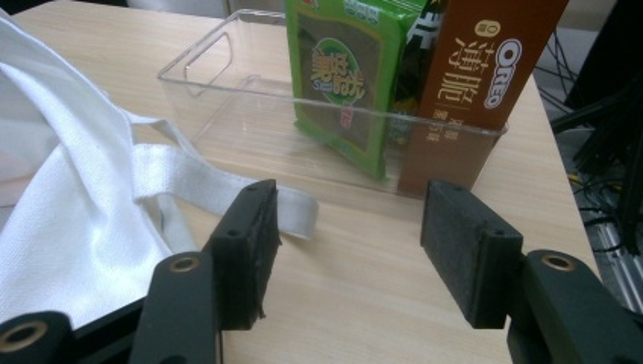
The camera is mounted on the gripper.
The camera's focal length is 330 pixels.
How far back from the lens is the spot at pixel x=569, y=103? Report lengths in m.
About 1.261 metres
If I'm looking through this camera, how far away is the spot at pixel x=451, y=181? Report lengths in m.
About 0.249 metres
Can you tell how far the spot at pixel x=536, y=100 is from the camera? Report lengths in m.
About 0.372 metres
How much distance separates the camera from the brown Oreo box near x=478, y=75? Report lengths in m.
About 0.188 metres
If you stretched a string from the brown Oreo box near x=478, y=75 straight to the green snack packet near x=345, y=81, how long would it be? Report lengths in m.
About 0.092 metres
